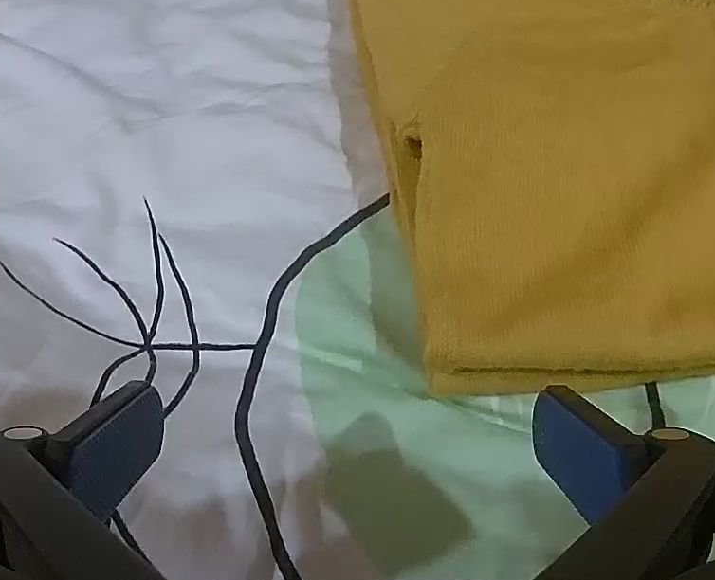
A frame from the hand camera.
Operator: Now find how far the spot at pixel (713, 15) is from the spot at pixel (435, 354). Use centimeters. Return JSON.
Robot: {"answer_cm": 20.8}
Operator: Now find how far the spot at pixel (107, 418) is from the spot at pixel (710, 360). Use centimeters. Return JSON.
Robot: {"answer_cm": 17.9}
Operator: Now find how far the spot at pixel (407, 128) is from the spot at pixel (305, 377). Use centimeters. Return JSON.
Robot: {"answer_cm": 9.2}
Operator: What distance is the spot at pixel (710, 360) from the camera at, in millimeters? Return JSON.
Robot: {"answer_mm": 204}
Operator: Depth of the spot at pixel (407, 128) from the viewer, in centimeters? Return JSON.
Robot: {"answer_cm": 23.9}
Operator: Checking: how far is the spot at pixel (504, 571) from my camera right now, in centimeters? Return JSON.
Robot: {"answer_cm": 17.8}
